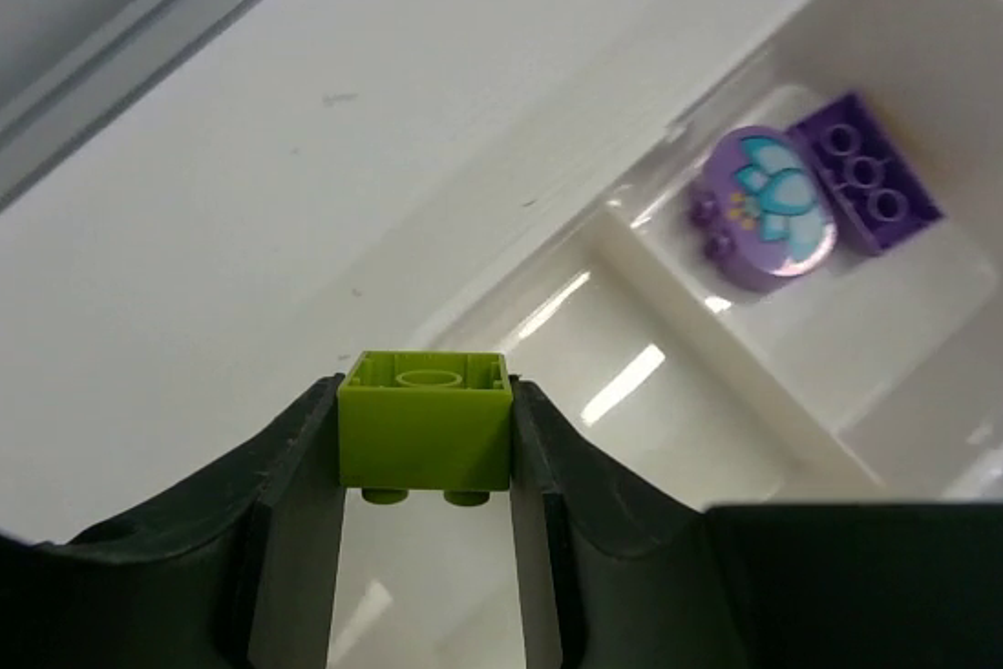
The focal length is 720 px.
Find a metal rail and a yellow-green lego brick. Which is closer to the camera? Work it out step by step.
Metal rail: pixel (106, 64), depth ≈ 34.6 cm
Yellow-green lego brick: pixel (426, 430), depth ≈ 12.9 cm
Compare the depths: 12.9 < 34.6
Answer: yellow-green lego brick
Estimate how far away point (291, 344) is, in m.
0.320
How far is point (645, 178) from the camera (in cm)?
30.8
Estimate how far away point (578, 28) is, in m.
0.327
